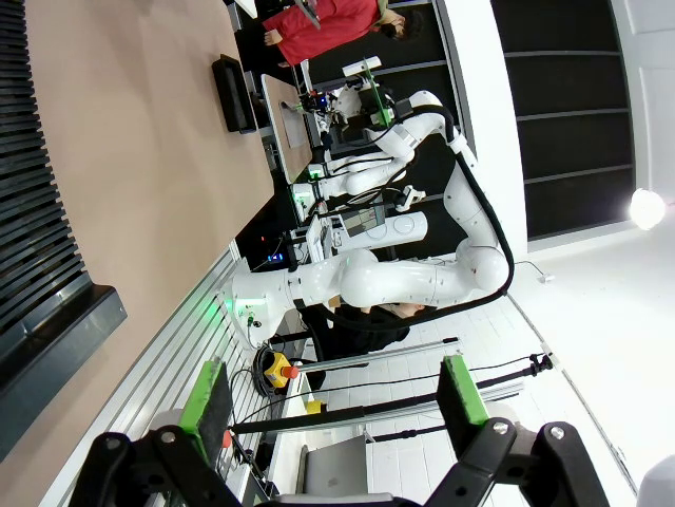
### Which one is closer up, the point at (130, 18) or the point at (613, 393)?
point at (130, 18)

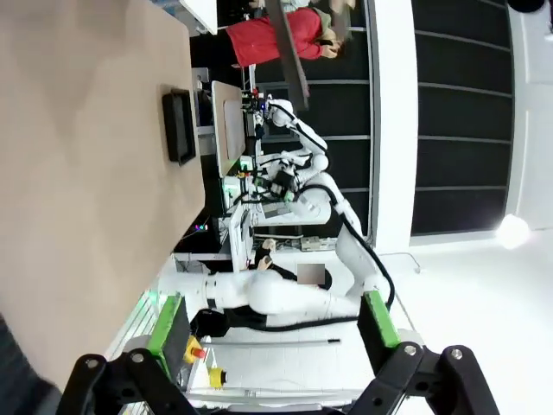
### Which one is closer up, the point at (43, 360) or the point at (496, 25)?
point at (43, 360)

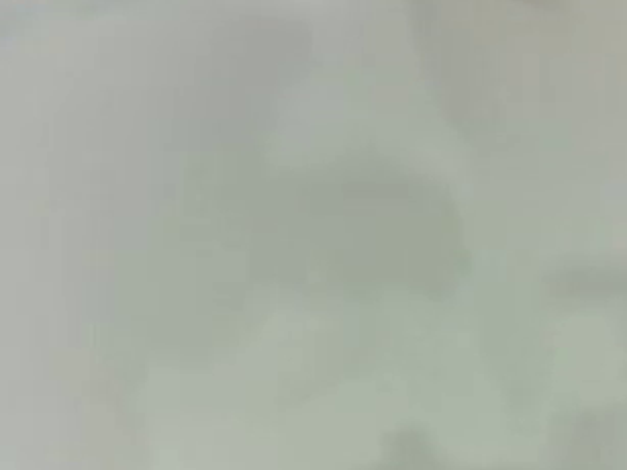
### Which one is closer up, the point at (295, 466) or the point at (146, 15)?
point at (295, 466)

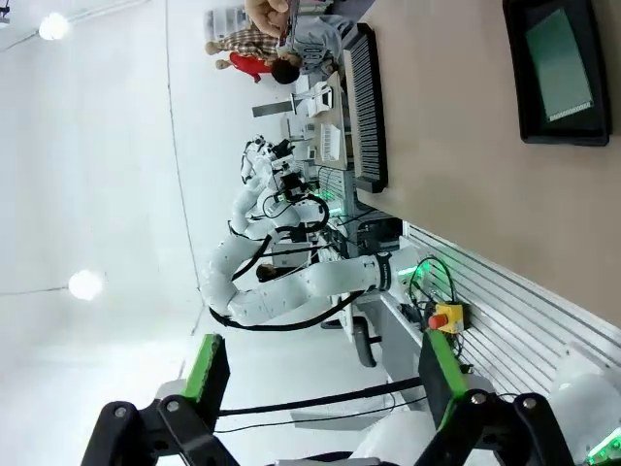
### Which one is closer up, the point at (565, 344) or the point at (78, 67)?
point at (565, 344)

